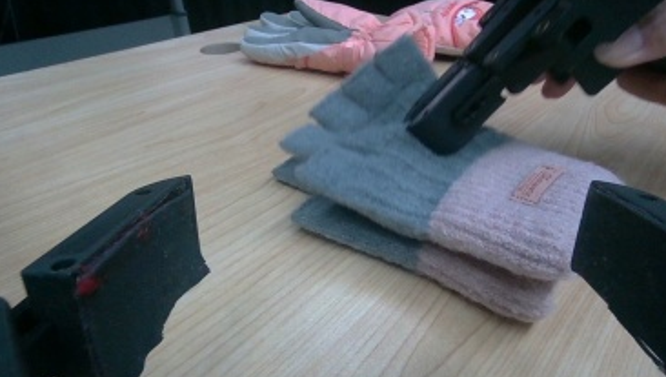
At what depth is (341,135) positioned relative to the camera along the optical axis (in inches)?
7.96

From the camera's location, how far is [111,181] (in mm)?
238

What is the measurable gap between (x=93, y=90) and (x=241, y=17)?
1455 mm

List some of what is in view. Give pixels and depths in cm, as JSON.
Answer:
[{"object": "top glove", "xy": [392, 175], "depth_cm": 17.6}]

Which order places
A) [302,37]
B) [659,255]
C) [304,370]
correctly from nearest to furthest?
[659,255] < [304,370] < [302,37]

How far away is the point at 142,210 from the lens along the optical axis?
7.5 cm

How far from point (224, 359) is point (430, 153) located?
0.120m

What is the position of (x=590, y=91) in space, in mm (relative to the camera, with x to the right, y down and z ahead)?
(113, -42, 167)

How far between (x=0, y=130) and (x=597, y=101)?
46.4 cm

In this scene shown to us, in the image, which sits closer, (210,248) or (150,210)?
(150,210)

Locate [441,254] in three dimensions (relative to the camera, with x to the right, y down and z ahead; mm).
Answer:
(45, 27, 163)

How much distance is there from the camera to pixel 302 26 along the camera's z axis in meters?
0.409

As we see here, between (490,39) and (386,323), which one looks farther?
(490,39)

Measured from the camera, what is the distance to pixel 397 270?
174 mm

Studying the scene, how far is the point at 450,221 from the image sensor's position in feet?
0.505

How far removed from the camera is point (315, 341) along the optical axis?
0.147m

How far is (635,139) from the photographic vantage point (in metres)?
0.261

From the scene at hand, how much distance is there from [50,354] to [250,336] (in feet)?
0.312
